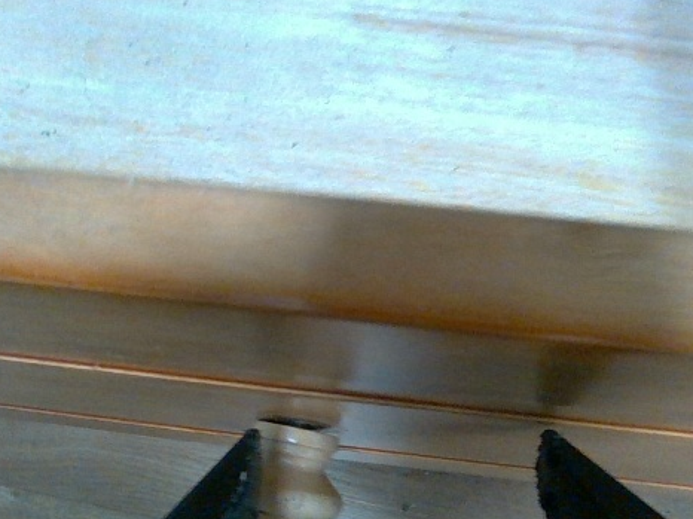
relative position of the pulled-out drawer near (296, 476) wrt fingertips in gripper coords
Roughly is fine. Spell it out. Fifteen millimetres to the left; zero millimetres down; seven millimetres back
